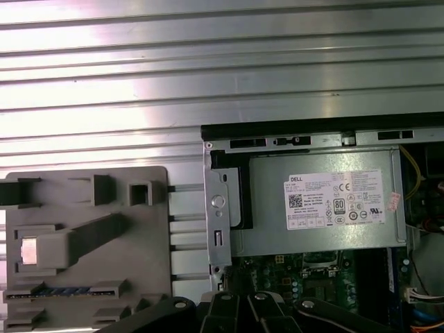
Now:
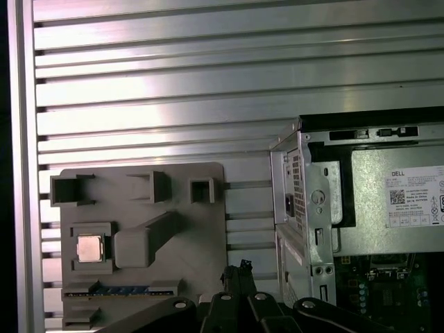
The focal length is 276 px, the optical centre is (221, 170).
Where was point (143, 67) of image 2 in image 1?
[91, 73]
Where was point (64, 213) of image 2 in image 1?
[9, 216]
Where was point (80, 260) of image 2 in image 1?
[24, 262]
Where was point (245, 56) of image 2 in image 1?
[189, 64]
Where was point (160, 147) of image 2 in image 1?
[109, 151]
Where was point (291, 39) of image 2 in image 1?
[233, 48]
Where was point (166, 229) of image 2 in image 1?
[104, 231]
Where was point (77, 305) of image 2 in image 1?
[22, 307]
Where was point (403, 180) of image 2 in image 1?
[301, 185]
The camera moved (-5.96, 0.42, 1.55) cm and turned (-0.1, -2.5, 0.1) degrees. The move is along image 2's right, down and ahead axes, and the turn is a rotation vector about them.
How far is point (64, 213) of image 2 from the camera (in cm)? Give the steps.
In image 1: (9, 216)
Lens distortion: small
Without the rotation = (9, 216) rotated by (0.1, 2.5, -0.1) degrees = (28, 214)
Shift in x = 28 - 64 = -36 px
Pixels from centre = 28 - 221 = -193 px
Depth = (focal length * move right - pixels from centre * move ahead) / shift = (276 * (-5.96) - (-193) * 1.55) / (-36) = (-1644.96 - (-299.15)) / (-36) = -1345.81 / (-36) = 37.4 cm
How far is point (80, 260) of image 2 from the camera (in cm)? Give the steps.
In image 1: (24, 262)
Lens distortion: small
Without the rotation = (24, 262) rotated by (0.1, 2.5, -0.1) degrees = (42, 259)
Shift in x = 42 - 80 = -38 px
Pixels from centre = 42 - 221 = -179 px
Depth = (focal length * move right - pixels from centre * move ahead) / shift = (276 * (-5.96) - (-179) * 1.55) / (-38) = (-1644.96 - (-277.45)) / (-38) = -1367.51 / (-38) = 36.0 cm
